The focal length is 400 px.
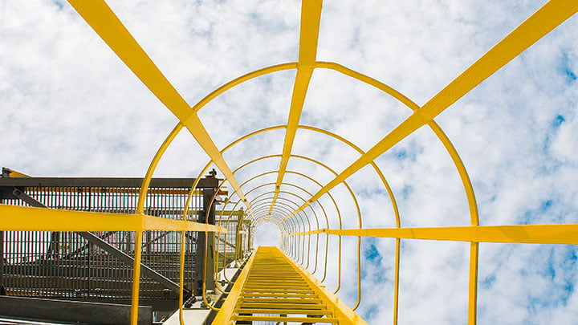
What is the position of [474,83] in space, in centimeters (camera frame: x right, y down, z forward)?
(84, -36, 180)

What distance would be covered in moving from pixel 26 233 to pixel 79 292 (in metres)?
1.25

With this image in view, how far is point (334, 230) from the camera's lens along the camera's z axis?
7008 millimetres

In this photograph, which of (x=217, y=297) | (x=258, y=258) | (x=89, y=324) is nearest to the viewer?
(x=89, y=324)

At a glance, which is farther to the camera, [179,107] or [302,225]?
[302,225]

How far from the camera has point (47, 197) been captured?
6.36 metres

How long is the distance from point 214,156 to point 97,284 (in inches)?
168

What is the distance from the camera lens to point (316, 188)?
8617 mm

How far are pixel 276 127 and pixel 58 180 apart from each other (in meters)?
3.91

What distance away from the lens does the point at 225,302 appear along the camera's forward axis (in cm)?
463

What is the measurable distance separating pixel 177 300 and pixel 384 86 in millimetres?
4906

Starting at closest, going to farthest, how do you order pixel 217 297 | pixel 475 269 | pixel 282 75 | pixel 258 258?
pixel 475 269
pixel 282 75
pixel 217 297
pixel 258 258

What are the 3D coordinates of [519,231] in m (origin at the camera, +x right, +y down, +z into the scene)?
(0.95, 0.29, 1.65)

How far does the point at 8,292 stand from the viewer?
21.0 ft

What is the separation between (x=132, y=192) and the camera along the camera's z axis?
20.9 ft

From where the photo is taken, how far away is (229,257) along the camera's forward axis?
14.8 m

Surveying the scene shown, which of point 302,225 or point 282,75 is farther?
point 302,225

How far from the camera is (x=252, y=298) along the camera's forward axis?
16.7ft

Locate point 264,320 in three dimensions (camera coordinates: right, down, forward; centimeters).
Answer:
(-27, 172, 435)

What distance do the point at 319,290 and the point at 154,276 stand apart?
7.48ft

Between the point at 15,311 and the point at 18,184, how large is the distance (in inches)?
91.8

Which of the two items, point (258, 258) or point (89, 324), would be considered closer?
point (89, 324)

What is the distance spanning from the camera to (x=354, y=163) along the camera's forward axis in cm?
404
